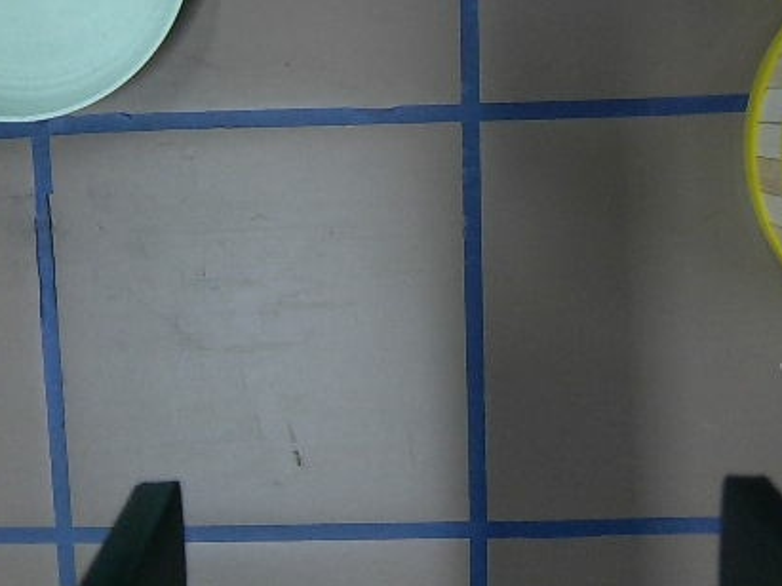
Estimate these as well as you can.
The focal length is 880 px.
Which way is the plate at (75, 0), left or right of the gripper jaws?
Left, as far as I can tell.
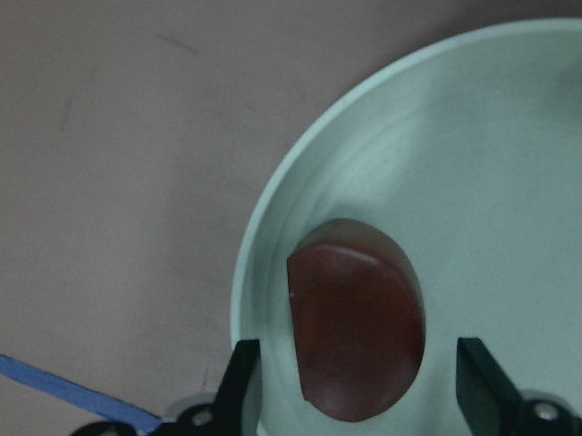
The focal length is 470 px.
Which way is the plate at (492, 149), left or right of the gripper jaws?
Right, as far as I can tell.
